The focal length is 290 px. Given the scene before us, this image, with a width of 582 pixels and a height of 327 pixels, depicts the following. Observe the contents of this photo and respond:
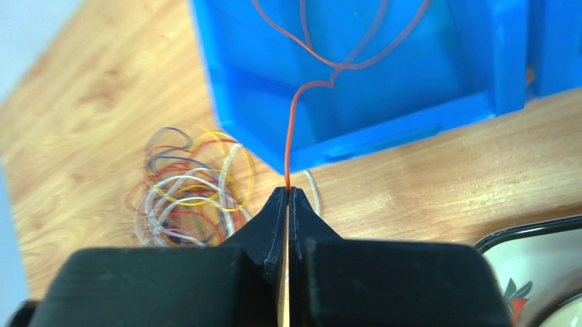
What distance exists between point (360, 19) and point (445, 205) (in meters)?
0.161

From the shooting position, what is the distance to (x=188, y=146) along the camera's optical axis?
1.139ft

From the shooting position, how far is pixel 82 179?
47.2 centimetres

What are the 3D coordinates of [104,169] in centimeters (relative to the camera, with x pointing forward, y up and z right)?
(43.9, -1.1, -27.6)

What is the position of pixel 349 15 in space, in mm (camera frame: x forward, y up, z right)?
(241, 122, 51)

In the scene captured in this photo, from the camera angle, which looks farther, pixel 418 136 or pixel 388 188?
pixel 388 188

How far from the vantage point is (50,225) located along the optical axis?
53.8cm

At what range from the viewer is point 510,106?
0.149 m

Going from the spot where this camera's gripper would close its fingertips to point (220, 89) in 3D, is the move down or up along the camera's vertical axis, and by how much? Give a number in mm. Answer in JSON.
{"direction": "up", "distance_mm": 60}

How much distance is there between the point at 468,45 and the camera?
18.4 cm

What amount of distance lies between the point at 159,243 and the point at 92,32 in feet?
1.087

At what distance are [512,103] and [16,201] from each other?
2.734ft

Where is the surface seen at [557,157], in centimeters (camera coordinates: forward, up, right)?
(18.4, 0.3, 17.1)

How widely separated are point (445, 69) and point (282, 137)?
0.127 meters

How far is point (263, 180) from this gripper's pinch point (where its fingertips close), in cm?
14.8

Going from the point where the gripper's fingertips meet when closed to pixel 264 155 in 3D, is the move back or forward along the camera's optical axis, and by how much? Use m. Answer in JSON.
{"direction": "forward", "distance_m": 0.046}

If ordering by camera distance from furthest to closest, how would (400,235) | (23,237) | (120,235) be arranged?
(23,237)
(120,235)
(400,235)

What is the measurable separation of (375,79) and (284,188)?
140mm

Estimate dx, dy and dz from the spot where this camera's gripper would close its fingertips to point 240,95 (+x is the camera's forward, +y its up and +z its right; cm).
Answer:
(3.3, 5.9, -2.8)

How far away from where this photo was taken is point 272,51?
0.234 meters

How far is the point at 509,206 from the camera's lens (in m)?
0.198

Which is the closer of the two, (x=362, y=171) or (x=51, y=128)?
(x=362, y=171)

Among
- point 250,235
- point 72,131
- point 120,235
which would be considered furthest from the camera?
point 72,131

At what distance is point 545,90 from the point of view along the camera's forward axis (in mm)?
142

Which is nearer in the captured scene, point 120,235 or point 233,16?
point 233,16

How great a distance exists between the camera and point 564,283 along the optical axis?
181mm
